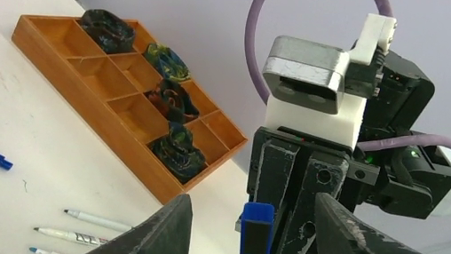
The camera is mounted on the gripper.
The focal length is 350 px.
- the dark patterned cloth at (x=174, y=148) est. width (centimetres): 7.6
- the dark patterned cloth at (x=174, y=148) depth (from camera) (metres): 0.514
